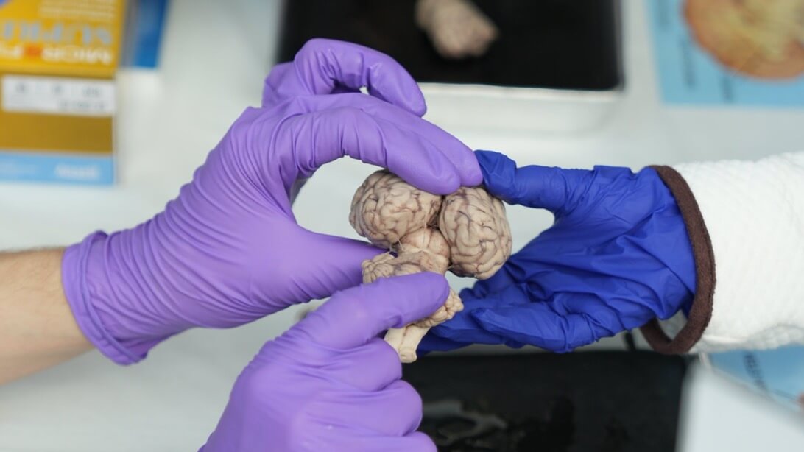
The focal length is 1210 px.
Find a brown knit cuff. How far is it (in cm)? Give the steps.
Location: (700, 271)
Opposite edges: (684, 351), (686, 181)
Apparent size = sqrt((686 - 684)^2 + (351 - 181)^2) = 170 px
Actual size ≈ 7.2 cm
Depth = focal length * actual size / apparent size = 1210 * 7.2 / 170 = 51.2 cm
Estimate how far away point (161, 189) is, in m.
0.68
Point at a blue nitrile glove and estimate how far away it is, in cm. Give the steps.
Location: (579, 260)
Opposite edges: (420, 347), (678, 211)
Apparent size = sqrt((678 - 420)^2 + (347 - 211)^2) = 292 px
Actual size ≈ 12.6 cm
Depth = focal length * actual size / apparent size = 1210 * 12.6 / 292 = 52.2 cm
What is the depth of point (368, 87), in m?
0.55
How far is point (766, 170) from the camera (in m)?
0.53
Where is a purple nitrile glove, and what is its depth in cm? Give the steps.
Location: (252, 224)
Opposite edges: (81, 324), (425, 121)
Apparent size = sqrt((425 - 81)^2 + (324 - 121)^2) = 399 px
Actual size ≈ 17.5 cm
Depth = focal length * actual size / apparent size = 1210 * 17.5 / 399 = 53.1 cm
